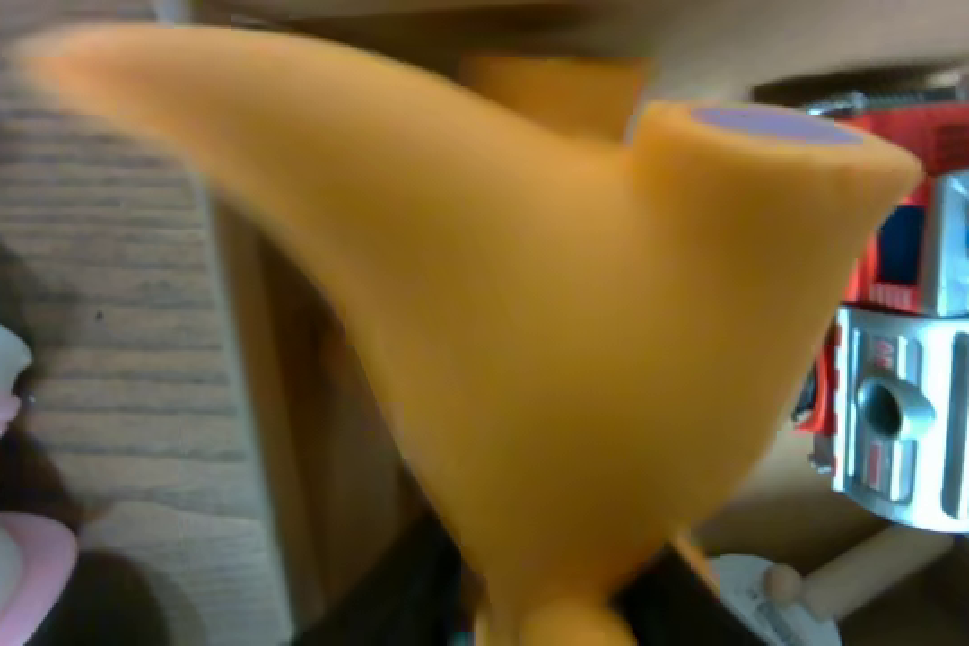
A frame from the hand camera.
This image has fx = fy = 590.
If a scanner bar swept this photo starting at its right side, which would it pass over later, the yellow toy @ (537, 325) or the car @ (968, 359)?
(A) the car
(B) the yellow toy
(B)
Along the camera's left-right direction, which way would the car @ (968, 359) have to move to get farther from the yellow toy @ (537, 325): left or right?
(A) left
(B) right
(B)
